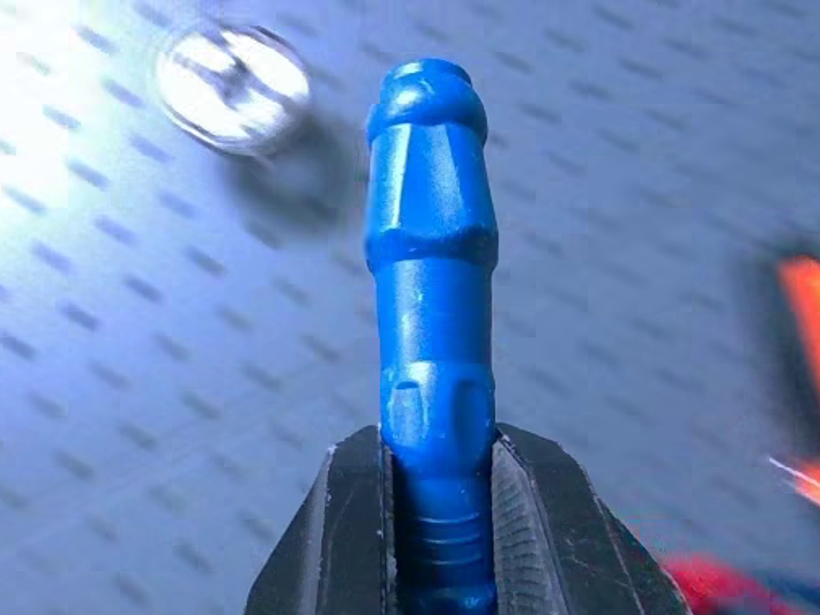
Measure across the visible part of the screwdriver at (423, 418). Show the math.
Actual span ≈ 1.6 cm
Opposite edges: (382, 418), (492, 418)
Span in the image = 492 - 382 = 110 px
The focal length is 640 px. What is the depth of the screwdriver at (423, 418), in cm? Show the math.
Depth = focal length × actual span / span in the image = 640 × 1.6 / 110 = 9.3 cm
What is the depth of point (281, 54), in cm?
24.2
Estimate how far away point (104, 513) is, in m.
0.23
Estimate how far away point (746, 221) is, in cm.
26.5
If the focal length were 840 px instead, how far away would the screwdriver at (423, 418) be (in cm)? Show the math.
Depth = focal length × actual span / span in the image = 840 × 1.6 / 110 = 12.2 cm
